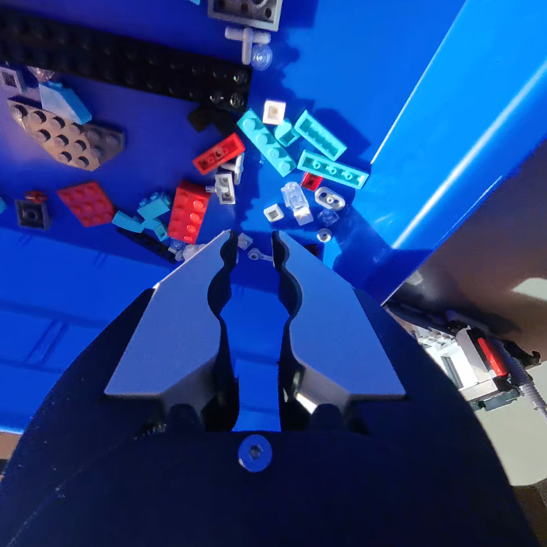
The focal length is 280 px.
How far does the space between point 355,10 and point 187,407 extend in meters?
0.131

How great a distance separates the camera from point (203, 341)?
0.248 ft

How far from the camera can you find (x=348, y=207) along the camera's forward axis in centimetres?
14.5

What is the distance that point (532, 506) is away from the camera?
6.476ft

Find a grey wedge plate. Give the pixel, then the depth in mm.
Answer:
[64,136], 119 mm

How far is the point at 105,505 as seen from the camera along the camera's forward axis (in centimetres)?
4.4

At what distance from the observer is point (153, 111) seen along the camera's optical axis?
0.380ft

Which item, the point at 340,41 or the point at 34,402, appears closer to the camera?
the point at 340,41

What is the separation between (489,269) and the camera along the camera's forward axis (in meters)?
0.180

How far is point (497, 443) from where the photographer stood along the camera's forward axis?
0.391 m

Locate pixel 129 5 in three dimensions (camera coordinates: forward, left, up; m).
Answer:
(0.091, 0.051, 0.094)

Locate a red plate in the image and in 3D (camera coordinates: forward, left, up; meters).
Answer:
(86, 203), at (0.144, 0.103, 0.038)

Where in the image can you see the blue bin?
(462, 93)

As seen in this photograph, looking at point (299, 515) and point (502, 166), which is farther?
point (502, 166)

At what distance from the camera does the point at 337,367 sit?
72mm

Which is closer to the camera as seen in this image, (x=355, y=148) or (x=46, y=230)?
(x=355, y=148)

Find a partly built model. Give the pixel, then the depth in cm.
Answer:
(473,371), 18.7 cm

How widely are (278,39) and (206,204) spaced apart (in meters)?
0.073

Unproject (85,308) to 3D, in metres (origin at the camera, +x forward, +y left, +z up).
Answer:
(0.152, 0.108, -0.020)

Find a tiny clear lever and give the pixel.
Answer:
(258, 255)

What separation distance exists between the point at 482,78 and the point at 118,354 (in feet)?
0.416

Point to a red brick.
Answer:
[189,210]

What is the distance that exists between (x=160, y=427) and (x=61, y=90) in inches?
5.12
